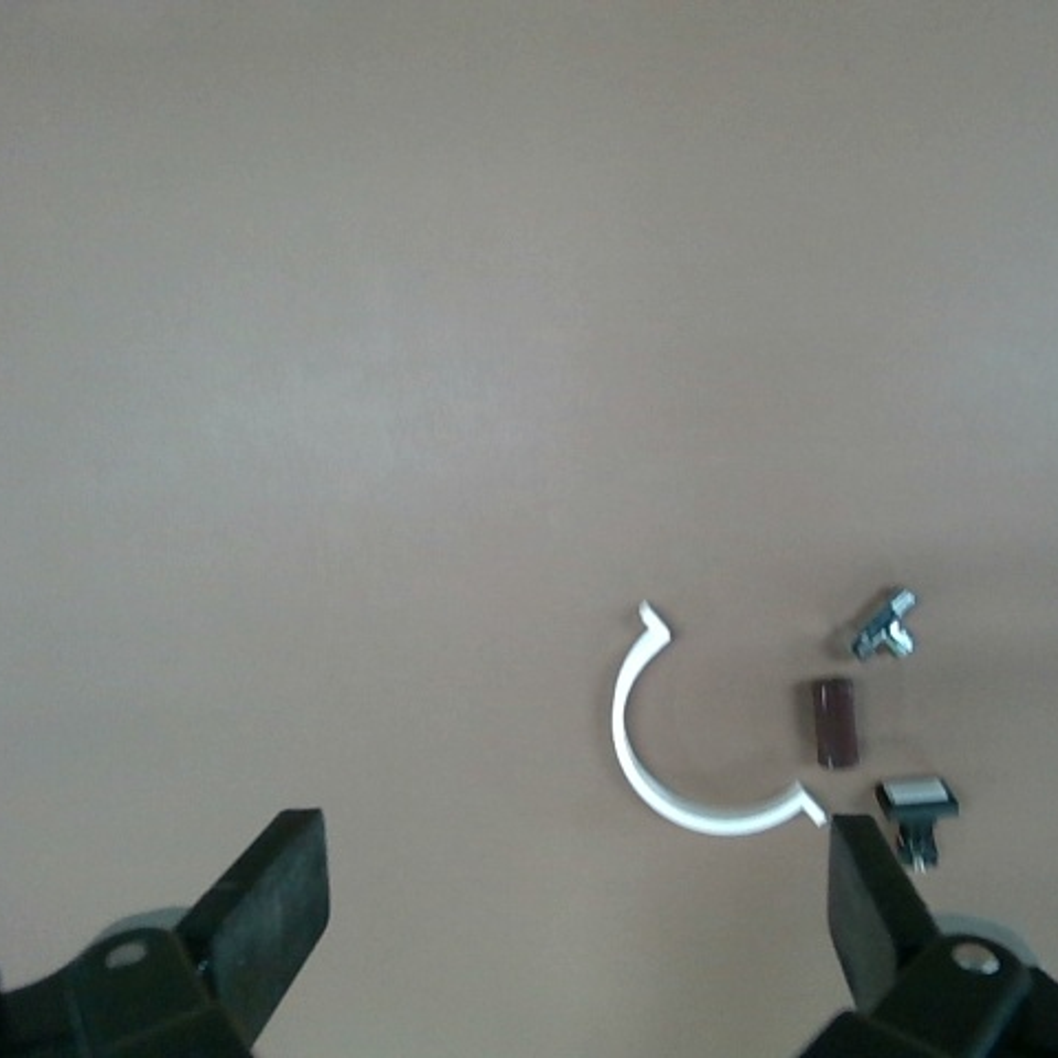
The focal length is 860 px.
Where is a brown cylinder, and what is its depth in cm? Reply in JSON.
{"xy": [836, 739], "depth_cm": 60.3}
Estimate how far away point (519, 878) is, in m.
0.64
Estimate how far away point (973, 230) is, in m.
0.60
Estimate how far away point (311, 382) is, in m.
0.62
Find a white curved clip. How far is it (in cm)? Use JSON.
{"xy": [708, 821], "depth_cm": 61.4}
